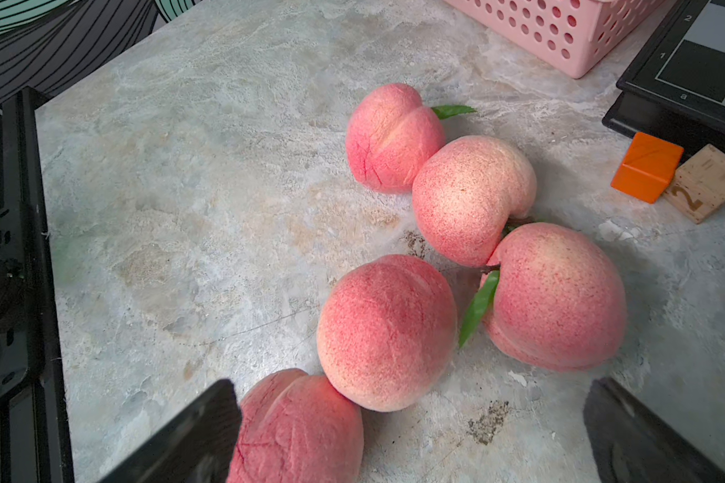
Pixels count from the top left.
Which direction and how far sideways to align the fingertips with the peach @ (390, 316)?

0.8 cm to the left

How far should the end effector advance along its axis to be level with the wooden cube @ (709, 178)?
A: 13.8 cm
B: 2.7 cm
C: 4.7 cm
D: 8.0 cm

A

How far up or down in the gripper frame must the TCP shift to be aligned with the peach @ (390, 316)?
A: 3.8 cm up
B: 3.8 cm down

B

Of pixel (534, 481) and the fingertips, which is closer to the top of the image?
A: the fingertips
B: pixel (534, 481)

A

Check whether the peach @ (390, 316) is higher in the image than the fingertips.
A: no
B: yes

B

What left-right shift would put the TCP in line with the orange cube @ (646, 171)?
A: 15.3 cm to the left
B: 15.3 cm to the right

B

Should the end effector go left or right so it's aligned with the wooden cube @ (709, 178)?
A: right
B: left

A

